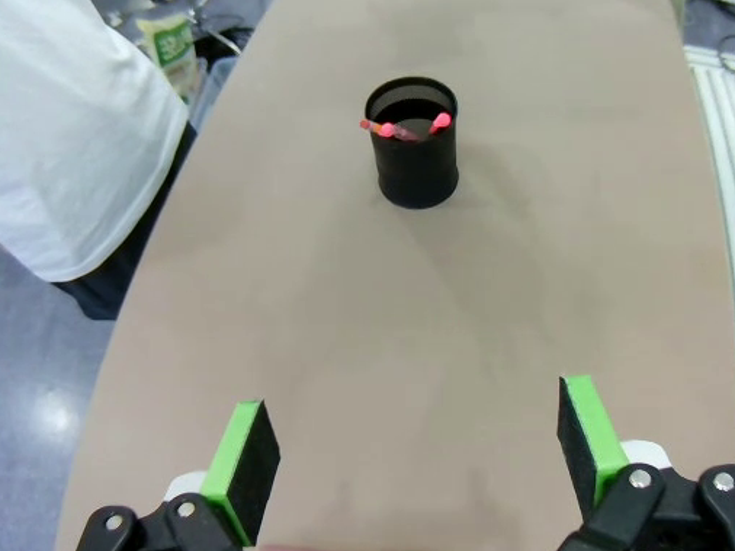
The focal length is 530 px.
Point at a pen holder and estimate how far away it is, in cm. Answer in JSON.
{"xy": [416, 170], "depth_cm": 46.8}
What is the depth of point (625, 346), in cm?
43.3
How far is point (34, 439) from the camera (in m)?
1.350
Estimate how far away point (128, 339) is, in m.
0.476
